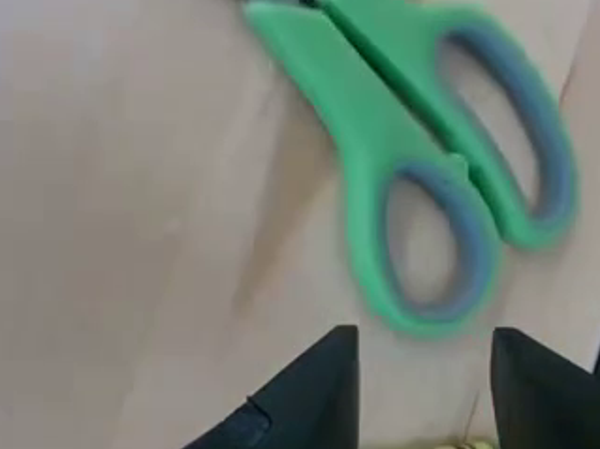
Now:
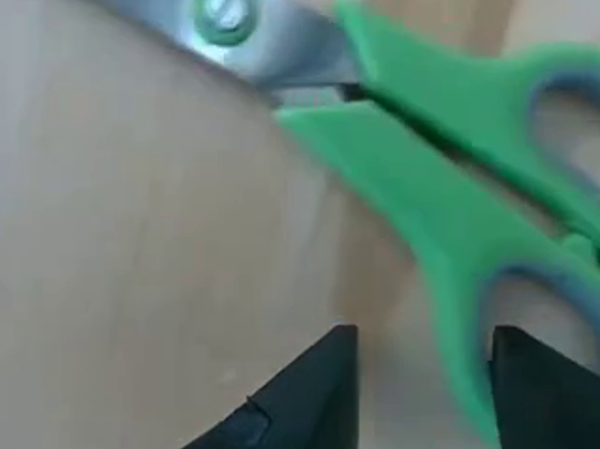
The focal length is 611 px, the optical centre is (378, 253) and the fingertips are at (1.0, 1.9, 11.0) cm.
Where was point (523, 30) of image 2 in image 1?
out of view
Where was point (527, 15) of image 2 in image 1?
out of view
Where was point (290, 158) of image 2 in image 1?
[248, 53]
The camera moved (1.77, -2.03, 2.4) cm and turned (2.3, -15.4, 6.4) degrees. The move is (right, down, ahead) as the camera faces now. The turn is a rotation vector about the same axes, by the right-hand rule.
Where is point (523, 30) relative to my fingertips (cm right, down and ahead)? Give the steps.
In image 1: out of view, so can't triangulate
Depth by eye: about 13.2 cm
Right of the camera = (x - centre x) * depth / focal length = (523 - 378) * 13.2 / 611 = 3.1 cm
Down from the camera = (y - centre y) * depth / focal length = (30 - 253) * 13.2 / 611 = -4.8 cm
Offset = (right, down, depth) - fingertips = (3.1, -4.8, 13.2) - (1.0, 1.9, 11.0) = (2.1, -6.7, 2.2) cm
Between the fingers? no
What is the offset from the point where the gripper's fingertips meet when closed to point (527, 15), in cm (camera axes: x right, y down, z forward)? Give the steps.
In image 1: out of view, so can't triangulate
Depth by eye: about 13.2 cm
Right of the camera = (x - centre x) * depth / focal length = (527 - 378) * 13.2 / 611 = 3.2 cm
Down from the camera = (y - centre y) * depth / focal length = (15 - 253) * 13.2 / 611 = -5.1 cm
Offset = (right, down, depth) - fingertips = (3.2, -5.1, 13.2) - (1.0, 1.9, 11.0) = (2.2, -7.0, 2.2) cm
Between the fingers? no
